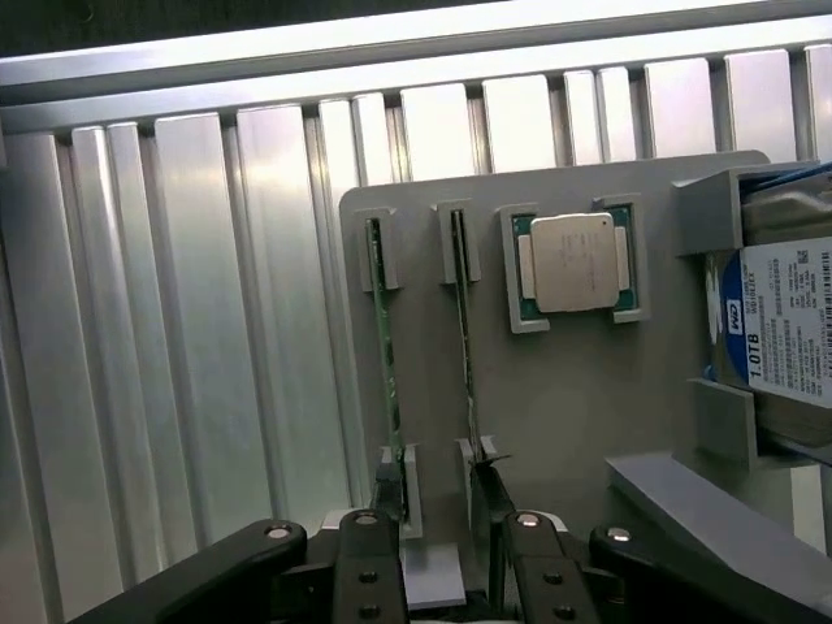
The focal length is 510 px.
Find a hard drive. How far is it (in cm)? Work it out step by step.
Pixel: (787, 330)
Opposite edges: (768, 182), (768, 430)
Span in pixels = 430 − 182 = 248 px
Physical span ≈ 9.9 cm
Distance = focal length × physical span / span in pixels = 510 × 9.9 / 248 = 20.4 cm
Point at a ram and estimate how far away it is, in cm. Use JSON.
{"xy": [466, 330], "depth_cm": 22.9}
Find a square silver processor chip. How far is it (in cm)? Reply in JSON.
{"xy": [572, 259], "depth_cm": 22.9}
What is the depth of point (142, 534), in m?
0.253
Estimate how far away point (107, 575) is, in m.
0.253
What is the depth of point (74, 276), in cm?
24.6
